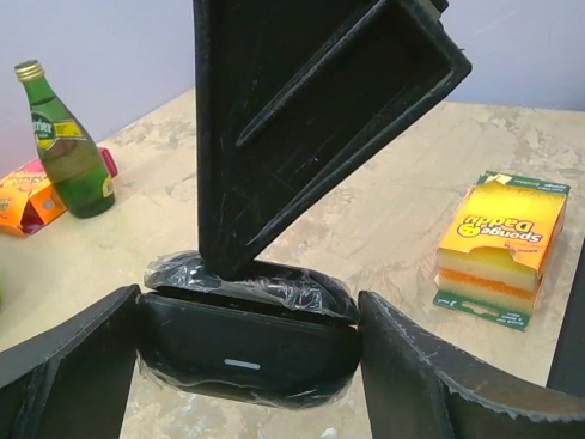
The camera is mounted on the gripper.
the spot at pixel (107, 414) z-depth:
0.113 m
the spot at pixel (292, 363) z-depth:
0.126 m
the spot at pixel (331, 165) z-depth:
0.117 m
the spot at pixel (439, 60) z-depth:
0.103 m
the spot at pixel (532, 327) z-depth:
0.343 m
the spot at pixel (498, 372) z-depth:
0.088 m
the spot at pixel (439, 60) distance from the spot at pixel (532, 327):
0.301 m
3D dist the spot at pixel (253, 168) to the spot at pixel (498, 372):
0.070 m
